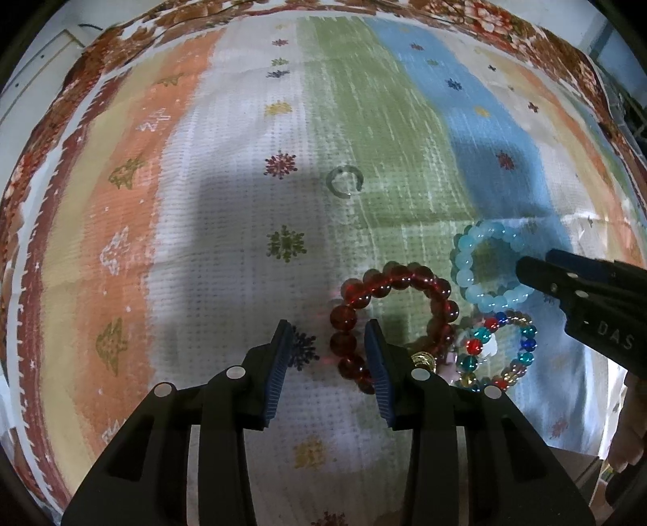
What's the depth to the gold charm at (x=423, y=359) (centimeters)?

Around 12.0 cm.

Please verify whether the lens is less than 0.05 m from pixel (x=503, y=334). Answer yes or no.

No.

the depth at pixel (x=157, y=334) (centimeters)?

Around 11.9 cm.

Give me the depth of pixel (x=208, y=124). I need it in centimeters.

Around 16.4 cm.

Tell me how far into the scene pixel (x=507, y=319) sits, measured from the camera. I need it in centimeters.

Around 12.6 cm.

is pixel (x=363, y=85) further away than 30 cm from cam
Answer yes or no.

No.

